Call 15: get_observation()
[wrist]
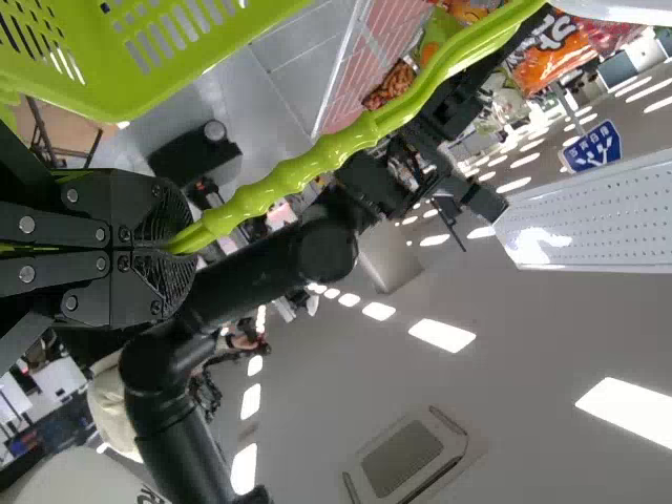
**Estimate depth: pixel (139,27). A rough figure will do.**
333mm

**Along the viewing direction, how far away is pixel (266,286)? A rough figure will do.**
476mm

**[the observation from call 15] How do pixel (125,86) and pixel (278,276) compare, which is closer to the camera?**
pixel (125,86)

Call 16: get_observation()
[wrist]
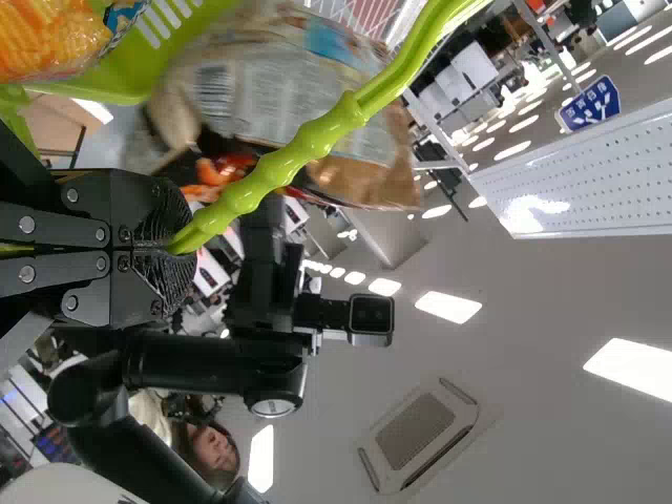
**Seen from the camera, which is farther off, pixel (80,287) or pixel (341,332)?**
pixel (341,332)

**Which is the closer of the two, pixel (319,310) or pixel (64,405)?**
pixel (319,310)

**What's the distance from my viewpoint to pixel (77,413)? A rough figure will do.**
489mm

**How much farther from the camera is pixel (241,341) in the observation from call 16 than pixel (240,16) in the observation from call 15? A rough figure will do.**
87mm

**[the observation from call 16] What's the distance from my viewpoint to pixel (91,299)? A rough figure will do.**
135mm

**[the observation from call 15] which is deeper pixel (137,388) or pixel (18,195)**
pixel (137,388)

